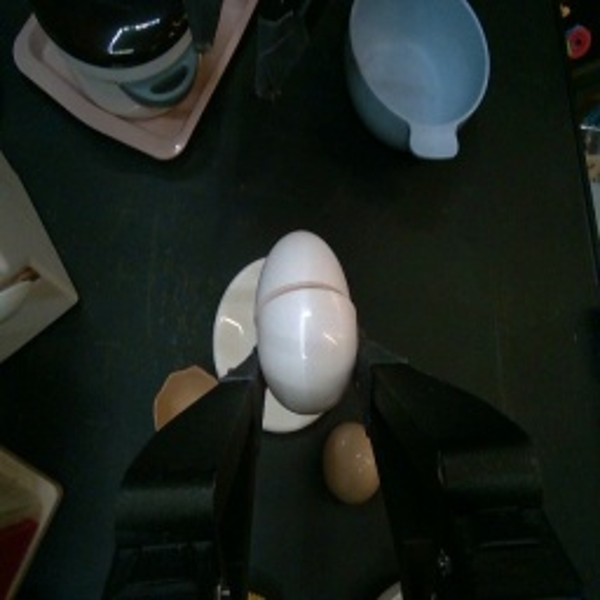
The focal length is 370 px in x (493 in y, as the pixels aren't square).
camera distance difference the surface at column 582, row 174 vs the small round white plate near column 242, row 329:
3.1 inches.
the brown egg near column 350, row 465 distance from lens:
9.6 inches.
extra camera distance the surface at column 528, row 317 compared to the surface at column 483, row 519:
9.5 inches.
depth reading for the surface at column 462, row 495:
2.8 inches.
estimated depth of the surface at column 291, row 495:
10.3 inches.
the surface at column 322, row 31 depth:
13.2 inches.
